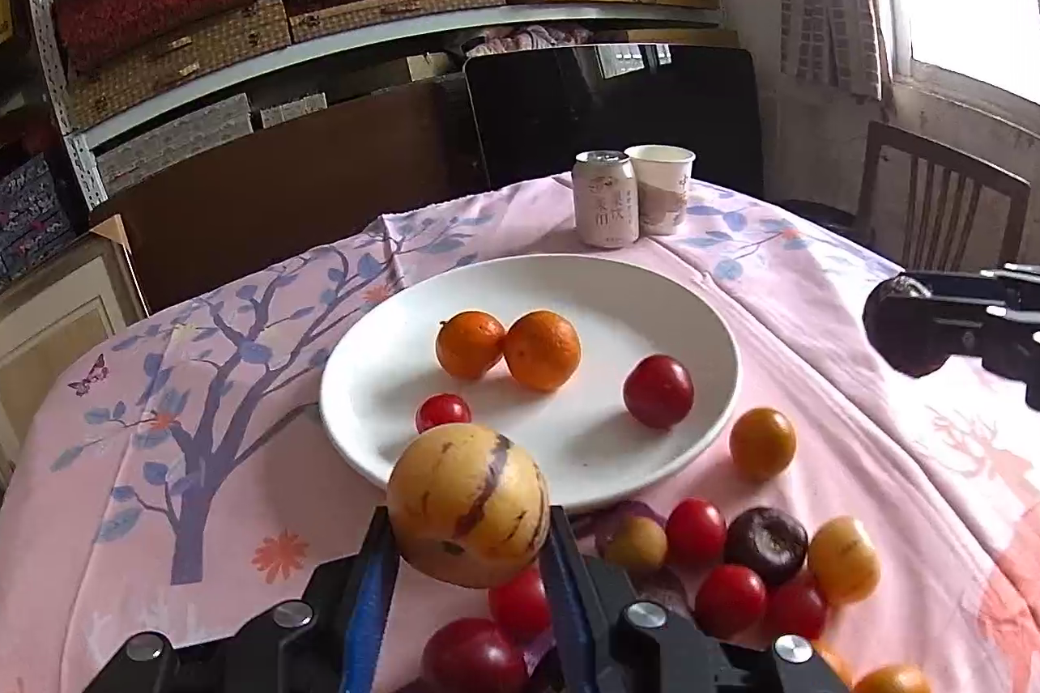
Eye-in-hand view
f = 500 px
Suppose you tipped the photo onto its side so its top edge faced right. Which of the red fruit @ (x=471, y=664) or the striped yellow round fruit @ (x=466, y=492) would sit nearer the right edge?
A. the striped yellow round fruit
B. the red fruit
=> A
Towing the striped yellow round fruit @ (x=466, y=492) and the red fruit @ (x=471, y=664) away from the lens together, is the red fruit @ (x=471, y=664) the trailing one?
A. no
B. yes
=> A
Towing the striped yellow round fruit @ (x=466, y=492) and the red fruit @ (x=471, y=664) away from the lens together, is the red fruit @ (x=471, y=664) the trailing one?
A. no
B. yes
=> A
